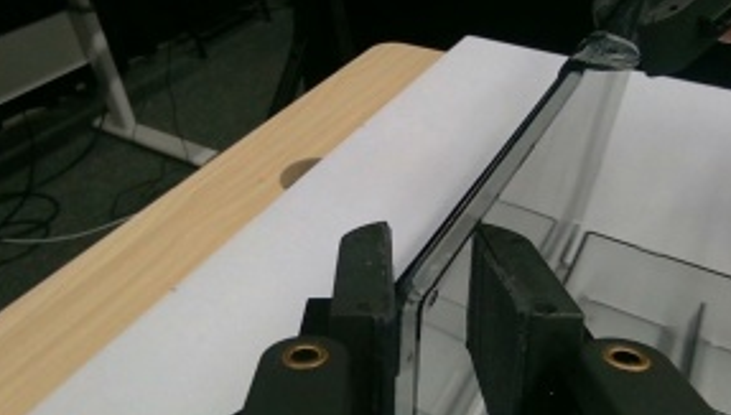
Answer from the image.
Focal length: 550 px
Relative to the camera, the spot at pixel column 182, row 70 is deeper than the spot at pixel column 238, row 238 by 1.762 meters.
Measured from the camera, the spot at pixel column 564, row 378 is 0.074 meters away.
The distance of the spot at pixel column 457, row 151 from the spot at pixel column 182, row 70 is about 1.918 meters.
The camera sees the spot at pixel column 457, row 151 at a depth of 0.410 meters.
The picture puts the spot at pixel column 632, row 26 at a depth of 0.198 meters.
